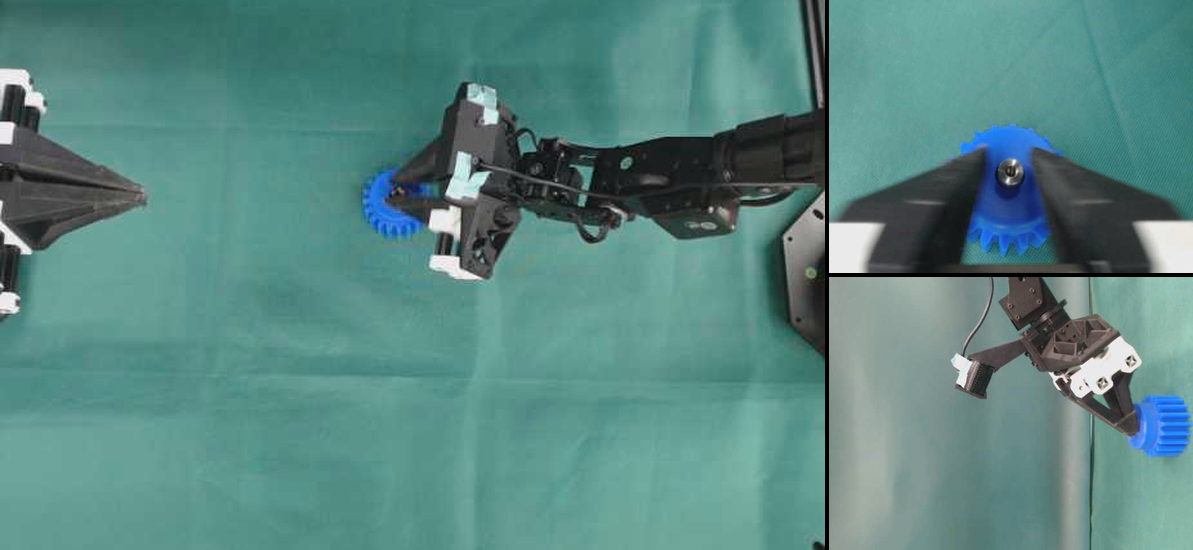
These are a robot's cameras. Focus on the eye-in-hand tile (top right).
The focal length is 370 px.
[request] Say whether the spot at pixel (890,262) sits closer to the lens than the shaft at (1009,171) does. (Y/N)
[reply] Y
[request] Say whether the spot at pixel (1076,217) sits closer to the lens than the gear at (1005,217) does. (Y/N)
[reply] Y
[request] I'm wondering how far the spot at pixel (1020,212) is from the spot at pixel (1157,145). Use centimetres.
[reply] 11 centimetres
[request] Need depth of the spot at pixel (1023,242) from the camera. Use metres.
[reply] 0.18 metres
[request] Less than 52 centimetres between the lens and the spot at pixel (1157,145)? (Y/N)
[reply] Y
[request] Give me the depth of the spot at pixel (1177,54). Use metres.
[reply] 0.25 metres
